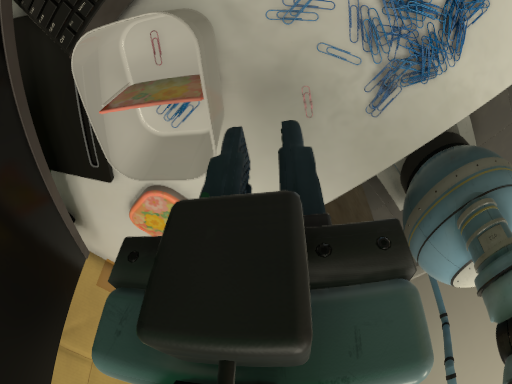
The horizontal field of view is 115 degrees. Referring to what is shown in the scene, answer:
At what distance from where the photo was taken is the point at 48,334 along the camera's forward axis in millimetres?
247

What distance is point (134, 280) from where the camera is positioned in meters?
0.070

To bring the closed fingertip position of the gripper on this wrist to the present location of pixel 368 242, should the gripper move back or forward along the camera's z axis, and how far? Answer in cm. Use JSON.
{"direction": "back", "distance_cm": 8.8}

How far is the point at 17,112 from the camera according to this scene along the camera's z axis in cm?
17.5

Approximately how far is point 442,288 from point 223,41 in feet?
7.892

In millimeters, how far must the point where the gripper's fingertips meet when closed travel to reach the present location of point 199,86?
94

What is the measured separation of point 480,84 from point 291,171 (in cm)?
29.5

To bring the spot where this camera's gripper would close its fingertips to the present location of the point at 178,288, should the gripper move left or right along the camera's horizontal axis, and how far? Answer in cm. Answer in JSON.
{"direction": "left", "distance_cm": 2.0}

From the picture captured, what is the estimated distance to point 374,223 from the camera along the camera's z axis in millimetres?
71

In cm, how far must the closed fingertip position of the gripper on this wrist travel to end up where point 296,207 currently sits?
10.8

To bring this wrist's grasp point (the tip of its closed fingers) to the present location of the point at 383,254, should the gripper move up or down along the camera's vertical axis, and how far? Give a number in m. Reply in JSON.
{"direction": "down", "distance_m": 0.048}

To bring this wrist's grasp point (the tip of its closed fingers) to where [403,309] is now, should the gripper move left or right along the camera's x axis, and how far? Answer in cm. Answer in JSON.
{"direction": "right", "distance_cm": 3.0}

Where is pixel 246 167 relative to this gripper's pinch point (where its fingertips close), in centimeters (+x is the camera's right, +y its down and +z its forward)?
(-1.1, 1.7, -0.9)

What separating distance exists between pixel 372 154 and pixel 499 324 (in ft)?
1.880

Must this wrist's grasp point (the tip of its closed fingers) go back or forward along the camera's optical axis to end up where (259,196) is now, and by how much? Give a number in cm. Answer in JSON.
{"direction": "back", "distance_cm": 9.9}

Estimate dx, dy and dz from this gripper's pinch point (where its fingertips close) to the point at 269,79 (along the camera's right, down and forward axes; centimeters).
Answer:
(0.8, -8.1, 7.9)

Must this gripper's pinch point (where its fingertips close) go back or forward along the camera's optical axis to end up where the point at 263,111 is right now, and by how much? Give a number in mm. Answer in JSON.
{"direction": "forward", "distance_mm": 105}

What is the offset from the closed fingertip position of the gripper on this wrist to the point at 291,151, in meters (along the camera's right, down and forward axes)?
(0.011, 0.011, -0.036)

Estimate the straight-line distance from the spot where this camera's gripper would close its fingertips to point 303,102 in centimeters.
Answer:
12.2

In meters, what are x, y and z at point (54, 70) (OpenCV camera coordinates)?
(-0.235, -0.141, 0.207)
